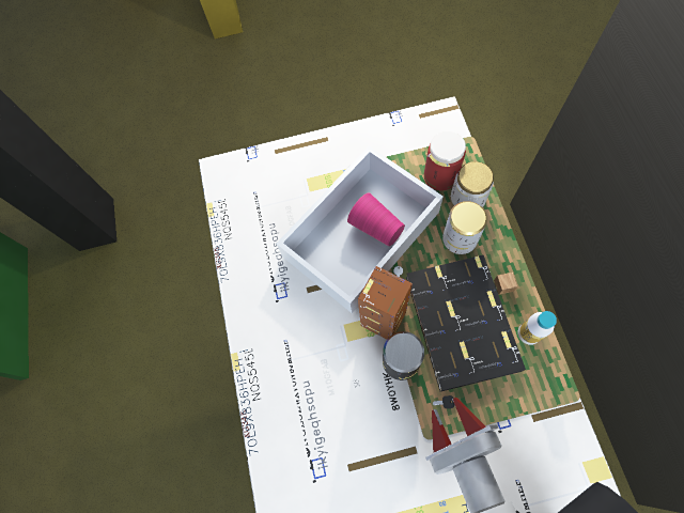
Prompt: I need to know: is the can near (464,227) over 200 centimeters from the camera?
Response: no

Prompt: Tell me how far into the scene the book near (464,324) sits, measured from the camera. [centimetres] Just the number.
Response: 98.6

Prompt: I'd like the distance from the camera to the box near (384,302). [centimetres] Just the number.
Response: 83.6

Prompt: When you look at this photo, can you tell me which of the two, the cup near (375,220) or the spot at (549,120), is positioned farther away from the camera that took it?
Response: spot at (549,120)

